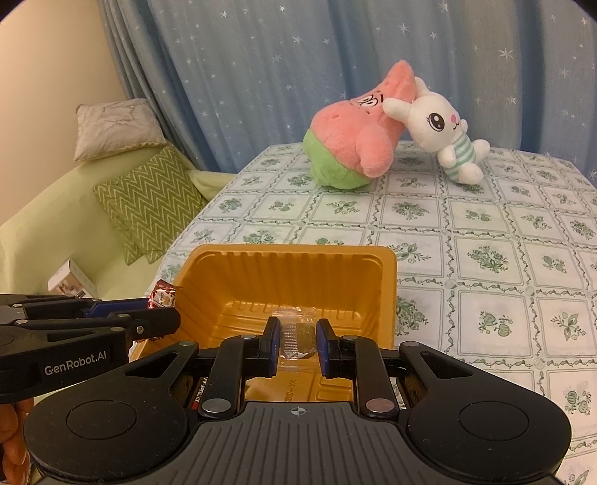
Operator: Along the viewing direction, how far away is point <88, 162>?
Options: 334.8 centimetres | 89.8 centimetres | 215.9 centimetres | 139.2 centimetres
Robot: 89.8 centimetres
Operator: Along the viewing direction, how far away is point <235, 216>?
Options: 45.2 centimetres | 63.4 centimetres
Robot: 45.2 centimetres
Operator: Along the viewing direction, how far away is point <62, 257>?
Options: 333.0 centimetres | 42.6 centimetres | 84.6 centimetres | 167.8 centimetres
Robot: 84.6 centimetres
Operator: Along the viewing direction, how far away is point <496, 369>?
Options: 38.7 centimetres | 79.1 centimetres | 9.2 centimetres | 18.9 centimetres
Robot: 18.9 centimetres
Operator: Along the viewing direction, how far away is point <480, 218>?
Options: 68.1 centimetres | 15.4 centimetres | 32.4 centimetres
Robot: 32.4 centimetres
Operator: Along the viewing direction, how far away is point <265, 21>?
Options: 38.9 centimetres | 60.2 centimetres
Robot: 60.2 centimetres
